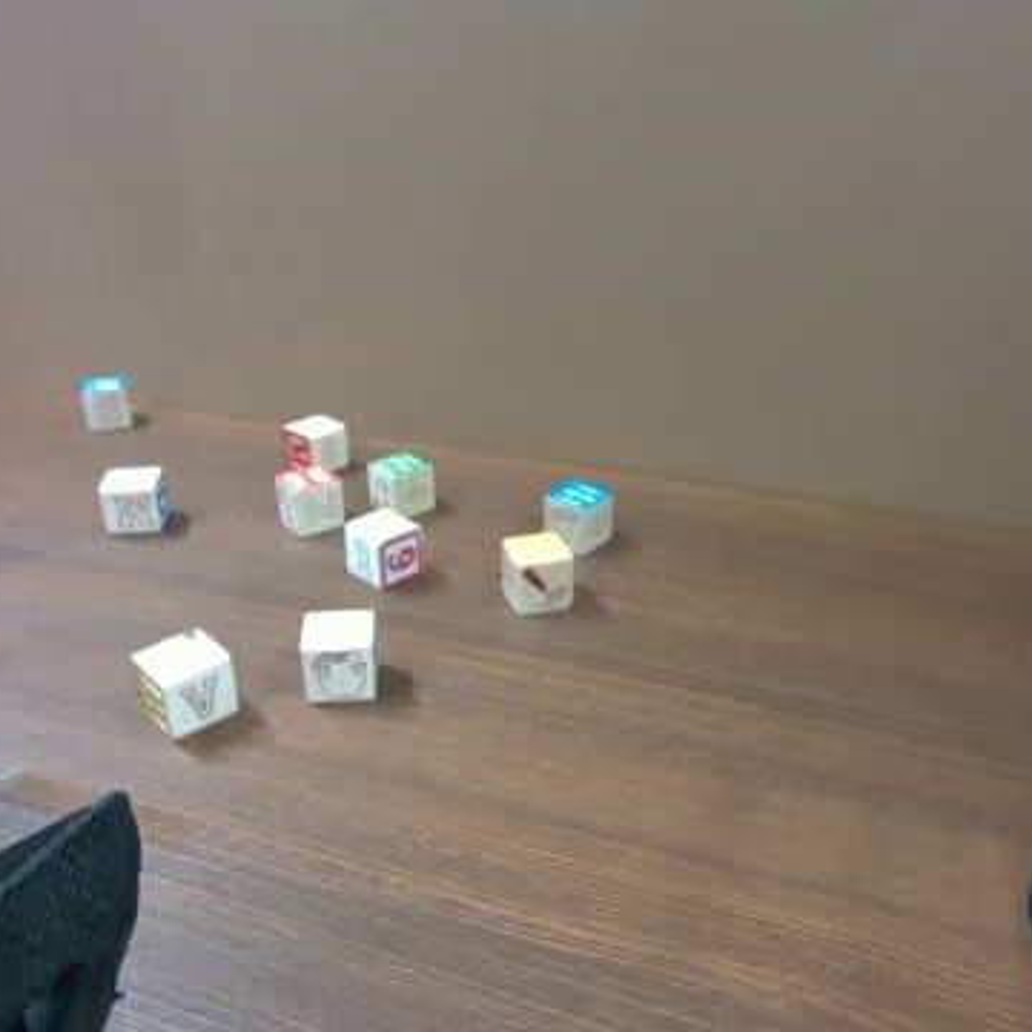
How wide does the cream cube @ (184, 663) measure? Approximately 4.0 cm.
